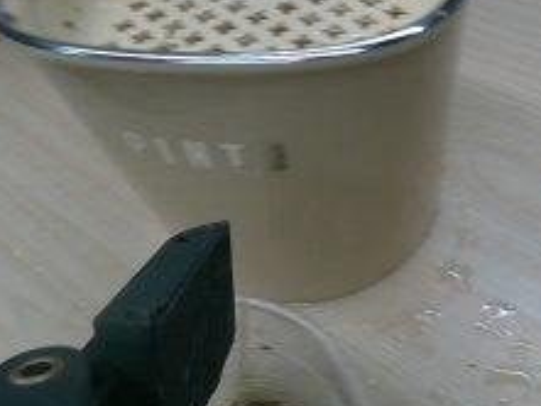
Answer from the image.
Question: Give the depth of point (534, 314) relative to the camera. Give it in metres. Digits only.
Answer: 0.205

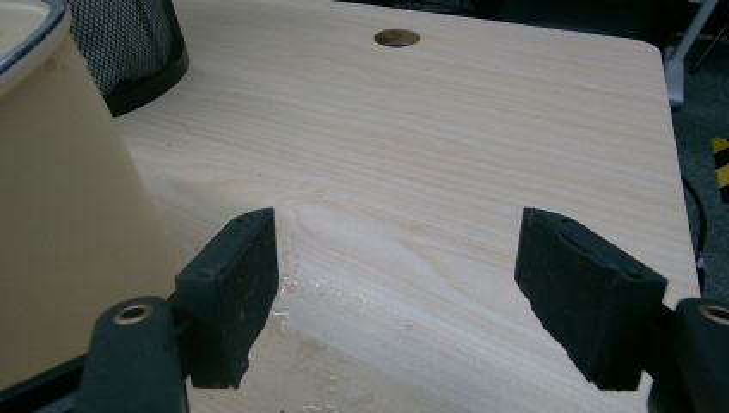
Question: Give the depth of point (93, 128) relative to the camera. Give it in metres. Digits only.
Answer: 0.116

